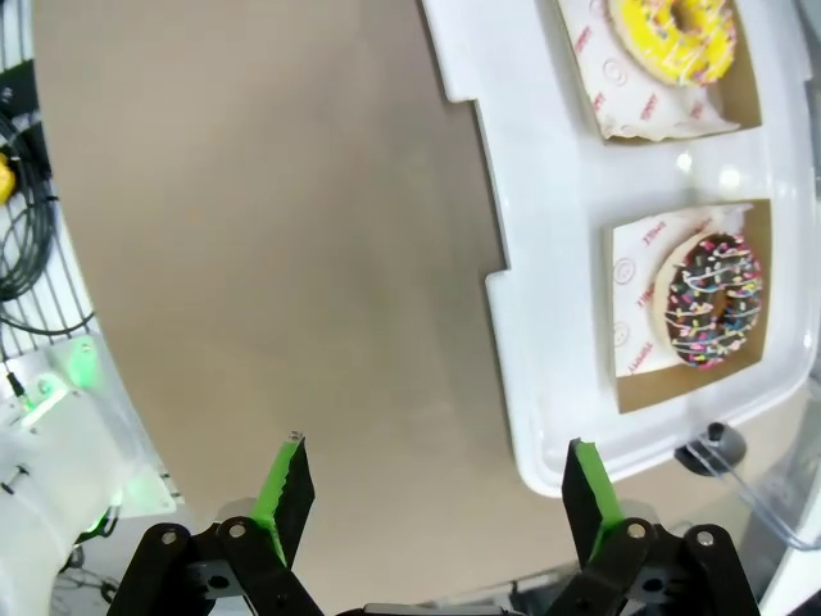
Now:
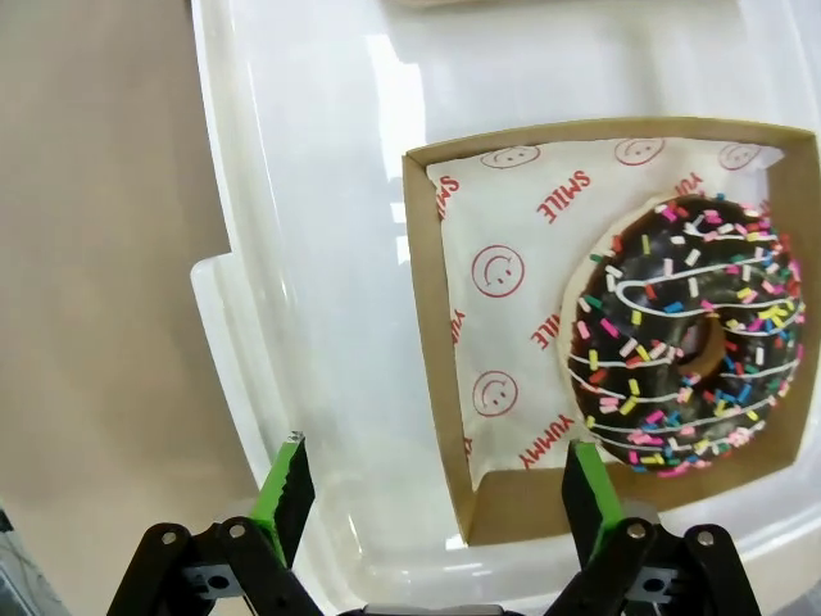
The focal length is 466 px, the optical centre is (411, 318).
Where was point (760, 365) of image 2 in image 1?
[742, 310]
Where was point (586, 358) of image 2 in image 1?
[675, 312]
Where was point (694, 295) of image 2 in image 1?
[717, 282]
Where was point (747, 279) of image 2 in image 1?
[737, 272]
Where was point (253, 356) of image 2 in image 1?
[515, 326]
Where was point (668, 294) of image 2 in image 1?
[707, 282]
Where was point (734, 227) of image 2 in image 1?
[732, 250]
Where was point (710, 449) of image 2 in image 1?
[723, 352]
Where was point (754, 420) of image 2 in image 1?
[741, 336]
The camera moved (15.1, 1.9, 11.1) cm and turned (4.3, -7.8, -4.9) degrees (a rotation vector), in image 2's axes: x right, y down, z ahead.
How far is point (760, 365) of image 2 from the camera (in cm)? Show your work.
Same point in image 1: (742, 310)
Lens distortion: too large to triangulate
Depth by eye ≈ 12.1 cm
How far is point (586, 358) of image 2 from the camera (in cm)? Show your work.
Same point in image 1: (675, 312)
Lens distortion: too large to triangulate
Depth by eye ≈ 12.8 cm
